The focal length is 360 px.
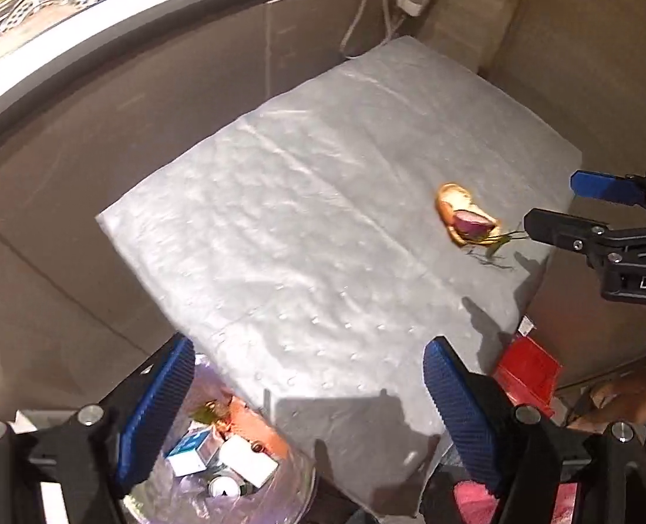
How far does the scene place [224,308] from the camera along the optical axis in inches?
11.94

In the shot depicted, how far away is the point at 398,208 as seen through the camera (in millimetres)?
369

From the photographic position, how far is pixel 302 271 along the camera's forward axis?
1.070 feet

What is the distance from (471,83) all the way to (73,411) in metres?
1.100

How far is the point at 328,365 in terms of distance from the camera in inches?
11.44

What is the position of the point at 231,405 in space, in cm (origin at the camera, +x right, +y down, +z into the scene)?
(-16.4, 26.1, 60.5)

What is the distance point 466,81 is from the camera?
50.8 centimetres

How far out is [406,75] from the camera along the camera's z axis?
489mm

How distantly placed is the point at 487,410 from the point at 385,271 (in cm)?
25.7

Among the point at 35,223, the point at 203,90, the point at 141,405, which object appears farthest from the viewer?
the point at 203,90

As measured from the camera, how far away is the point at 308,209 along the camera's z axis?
0.357 m

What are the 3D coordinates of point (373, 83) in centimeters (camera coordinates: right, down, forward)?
(7.4, -25.4, 46.9)

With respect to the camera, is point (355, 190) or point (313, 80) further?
point (313, 80)

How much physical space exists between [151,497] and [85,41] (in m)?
0.556

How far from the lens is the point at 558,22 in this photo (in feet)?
1.275

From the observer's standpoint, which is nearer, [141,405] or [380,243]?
[141,405]

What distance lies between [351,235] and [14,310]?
49.1 cm

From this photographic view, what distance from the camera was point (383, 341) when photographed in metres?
0.303

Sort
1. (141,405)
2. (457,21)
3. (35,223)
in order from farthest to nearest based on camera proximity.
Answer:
(457,21), (35,223), (141,405)

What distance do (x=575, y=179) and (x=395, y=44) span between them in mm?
456

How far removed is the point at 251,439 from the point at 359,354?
16.39 inches

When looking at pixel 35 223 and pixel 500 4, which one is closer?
pixel 35 223

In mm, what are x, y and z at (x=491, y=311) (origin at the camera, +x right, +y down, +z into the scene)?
(166, 50, 327)
